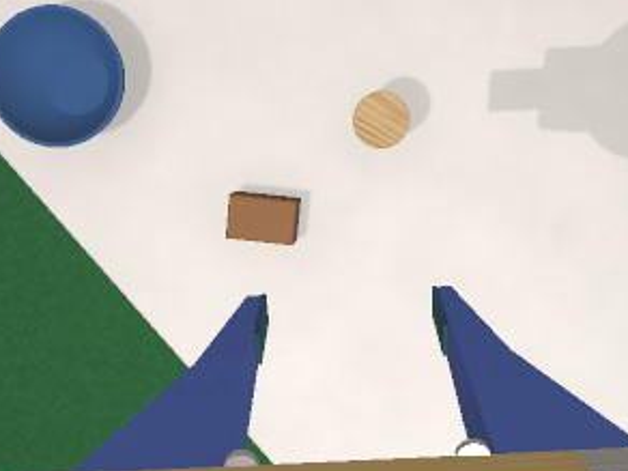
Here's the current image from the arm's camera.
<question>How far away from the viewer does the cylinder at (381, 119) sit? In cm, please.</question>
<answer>38.9</answer>
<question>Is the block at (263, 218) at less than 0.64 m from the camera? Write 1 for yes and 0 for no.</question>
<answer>1</answer>
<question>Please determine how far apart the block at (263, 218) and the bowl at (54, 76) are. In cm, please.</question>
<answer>17.6</answer>
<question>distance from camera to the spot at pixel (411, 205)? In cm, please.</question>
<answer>44.3</answer>
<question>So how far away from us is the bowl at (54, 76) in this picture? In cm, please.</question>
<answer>44.9</answer>
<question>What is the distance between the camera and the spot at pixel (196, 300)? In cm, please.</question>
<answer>46.9</answer>
